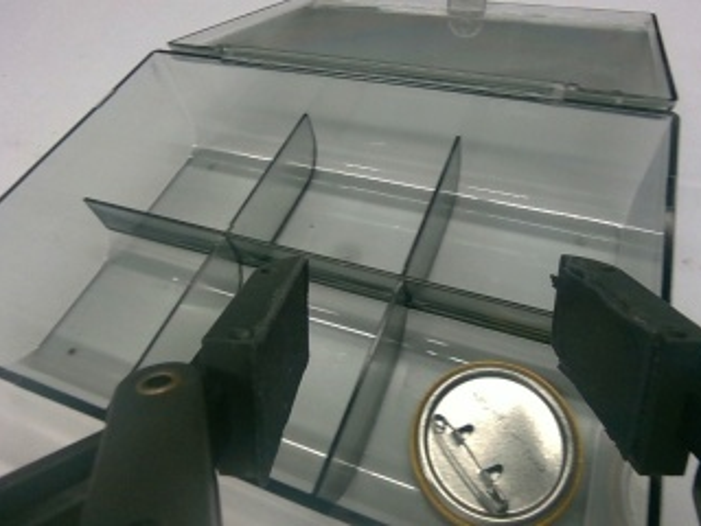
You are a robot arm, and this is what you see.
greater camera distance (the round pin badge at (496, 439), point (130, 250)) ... point (130, 250)
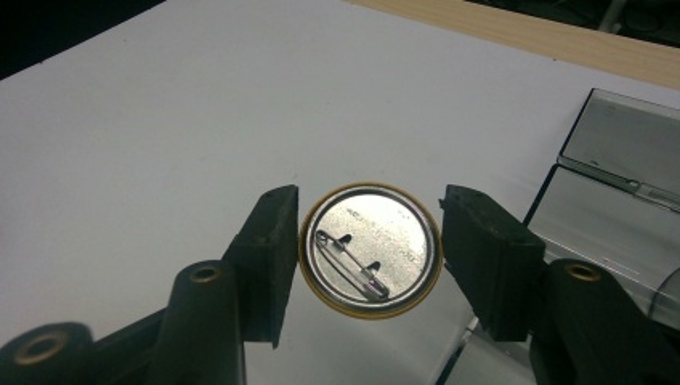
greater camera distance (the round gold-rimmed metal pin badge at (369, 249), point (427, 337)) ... point (427, 337)
